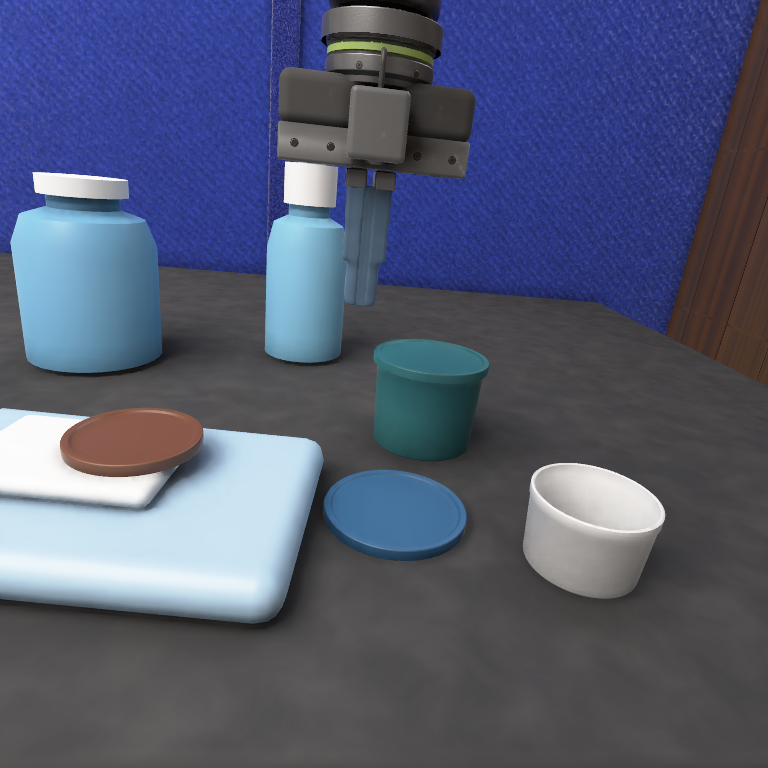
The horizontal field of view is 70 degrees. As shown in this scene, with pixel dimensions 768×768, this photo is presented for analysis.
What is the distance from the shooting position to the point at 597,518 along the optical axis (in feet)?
1.421

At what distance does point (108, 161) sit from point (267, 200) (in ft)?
1.192

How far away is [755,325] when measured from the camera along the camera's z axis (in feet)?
3.893

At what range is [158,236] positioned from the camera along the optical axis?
1319 millimetres

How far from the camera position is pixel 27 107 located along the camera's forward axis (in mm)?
1204

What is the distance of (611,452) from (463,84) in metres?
1.006

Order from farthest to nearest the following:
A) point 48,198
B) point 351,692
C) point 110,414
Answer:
point 48,198 → point 110,414 → point 351,692

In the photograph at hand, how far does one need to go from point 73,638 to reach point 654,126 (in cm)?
150.3

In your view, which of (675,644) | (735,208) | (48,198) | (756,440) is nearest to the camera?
(675,644)

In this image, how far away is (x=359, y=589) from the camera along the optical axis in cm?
35.7

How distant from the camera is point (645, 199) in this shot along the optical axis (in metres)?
1.370

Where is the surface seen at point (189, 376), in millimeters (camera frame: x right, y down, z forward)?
(-241, -9, 679)

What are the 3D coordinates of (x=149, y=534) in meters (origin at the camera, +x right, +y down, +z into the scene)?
(-0.143, 0.092, 0.334)

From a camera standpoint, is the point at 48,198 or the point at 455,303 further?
the point at 455,303

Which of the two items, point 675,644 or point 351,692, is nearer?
point 351,692

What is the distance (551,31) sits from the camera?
1.225m

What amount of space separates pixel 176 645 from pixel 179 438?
0.153 meters

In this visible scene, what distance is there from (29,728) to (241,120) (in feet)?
4.125

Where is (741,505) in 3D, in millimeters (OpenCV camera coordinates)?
(332, 113, 509)

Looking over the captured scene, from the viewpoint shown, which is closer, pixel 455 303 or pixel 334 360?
pixel 334 360

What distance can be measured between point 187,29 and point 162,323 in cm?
72.6

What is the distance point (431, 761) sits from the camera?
0.843 feet

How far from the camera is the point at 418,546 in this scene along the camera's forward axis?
39.0 centimetres
